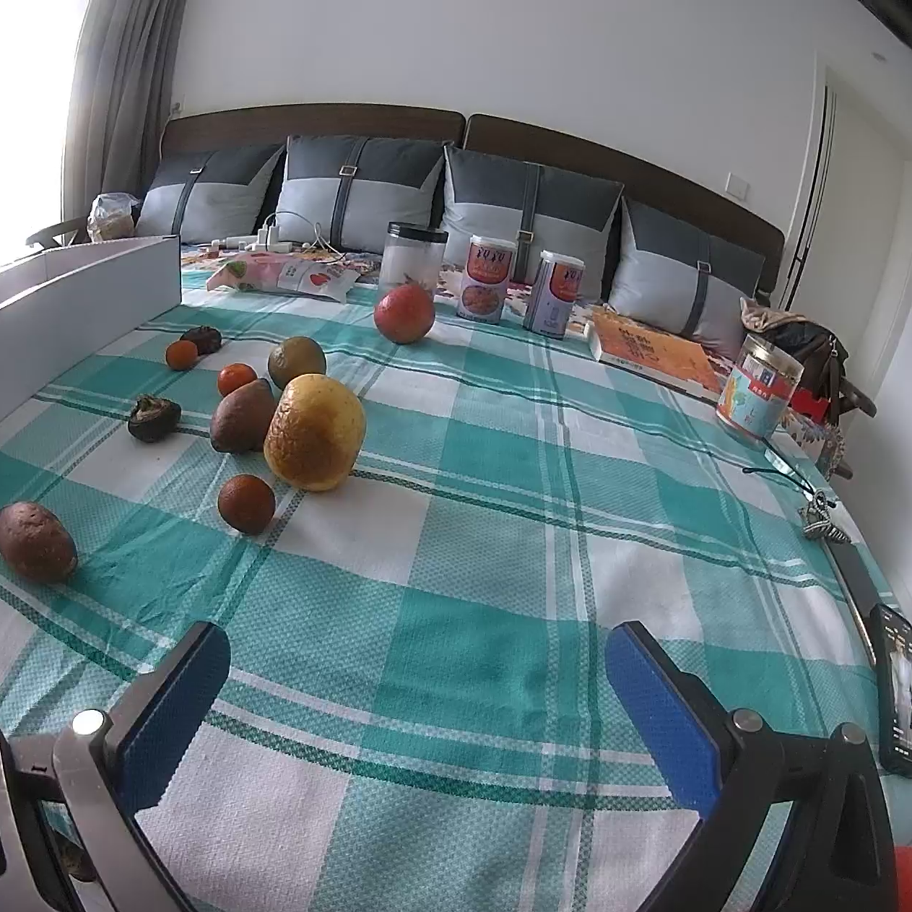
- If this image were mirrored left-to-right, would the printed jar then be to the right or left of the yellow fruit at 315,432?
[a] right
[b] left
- b
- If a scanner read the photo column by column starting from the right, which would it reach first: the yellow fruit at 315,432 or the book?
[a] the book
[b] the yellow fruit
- a
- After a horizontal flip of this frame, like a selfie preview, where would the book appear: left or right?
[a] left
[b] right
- a
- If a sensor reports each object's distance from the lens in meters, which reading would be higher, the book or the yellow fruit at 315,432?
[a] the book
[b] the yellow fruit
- a
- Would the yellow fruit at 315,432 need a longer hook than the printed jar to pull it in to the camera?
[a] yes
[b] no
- b
